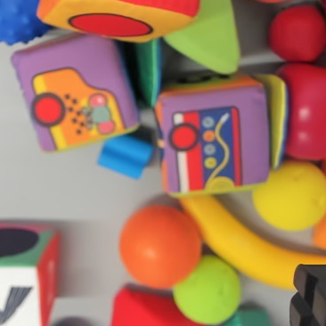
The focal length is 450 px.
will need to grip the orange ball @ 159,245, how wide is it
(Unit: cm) ~7.2 cm
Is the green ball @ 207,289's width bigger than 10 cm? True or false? false
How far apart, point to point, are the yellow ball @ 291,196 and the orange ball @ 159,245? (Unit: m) ~0.115 m
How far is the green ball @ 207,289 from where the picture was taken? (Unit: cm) ~39.7 cm
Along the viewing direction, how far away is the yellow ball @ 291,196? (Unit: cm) ~37.1 cm
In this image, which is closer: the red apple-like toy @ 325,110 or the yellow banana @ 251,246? the red apple-like toy
